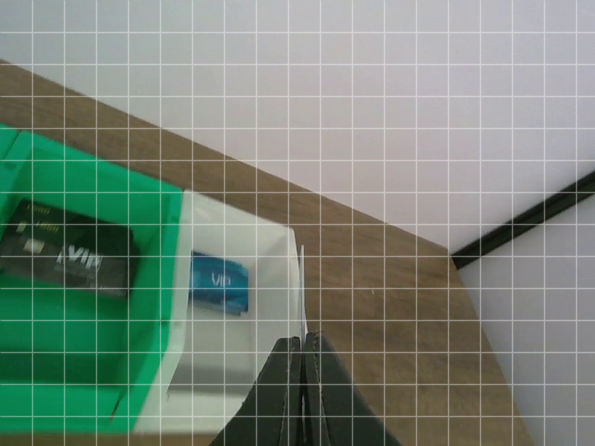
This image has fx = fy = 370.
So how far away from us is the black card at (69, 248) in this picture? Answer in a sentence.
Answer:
The picture puts the black card at (69, 248) at a depth of 29.0 cm.
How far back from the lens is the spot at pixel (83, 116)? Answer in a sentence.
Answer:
Seen from the camera, the spot at pixel (83, 116) lies at a depth of 39.9 cm.
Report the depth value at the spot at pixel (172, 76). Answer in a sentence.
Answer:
The distance from the camera to the spot at pixel (172, 76) is 41.5 cm.
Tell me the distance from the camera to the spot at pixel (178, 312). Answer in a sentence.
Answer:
The z-distance from the camera to the spot at pixel (178, 312) is 25.2 cm.
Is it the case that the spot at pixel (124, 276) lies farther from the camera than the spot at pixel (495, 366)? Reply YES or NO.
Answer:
NO
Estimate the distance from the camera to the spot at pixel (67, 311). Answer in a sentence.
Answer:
The spot at pixel (67, 311) sits 27.8 cm from the camera.
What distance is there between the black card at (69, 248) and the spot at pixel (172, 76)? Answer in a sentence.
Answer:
Taking depth into account, the black card at (69, 248) and the spot at pixel (172, 76) are 23.1 cm apart.
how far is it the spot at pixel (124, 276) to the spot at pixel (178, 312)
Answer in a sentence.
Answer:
Between the spot at pixel (124, 276) and the spot at pixel (178, 312), the distance is 8.5 cm.
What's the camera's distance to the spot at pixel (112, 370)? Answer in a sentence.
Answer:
The spot at pixel (112, 370) has a depth from the camera of 27.6 cm.
